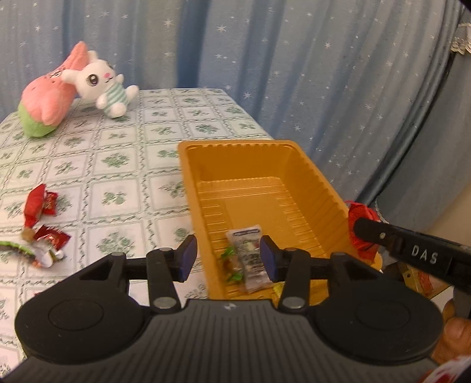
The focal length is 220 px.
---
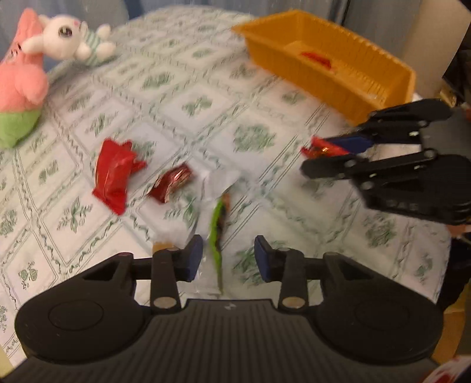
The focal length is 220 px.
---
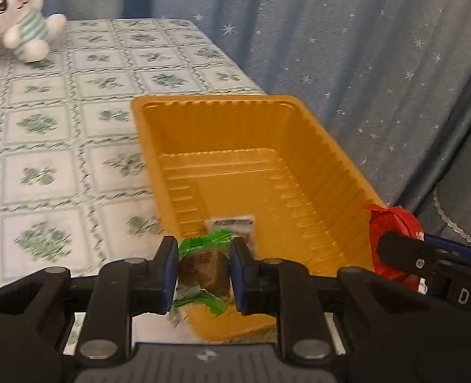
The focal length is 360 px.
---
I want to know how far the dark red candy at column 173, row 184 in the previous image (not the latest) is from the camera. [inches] 7.9
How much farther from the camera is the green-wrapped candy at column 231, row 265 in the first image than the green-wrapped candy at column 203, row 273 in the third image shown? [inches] 4.2
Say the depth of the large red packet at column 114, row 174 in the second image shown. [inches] 7.2
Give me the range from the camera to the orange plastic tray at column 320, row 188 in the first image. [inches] 12.6
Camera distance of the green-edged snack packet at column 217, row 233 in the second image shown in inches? 7.4
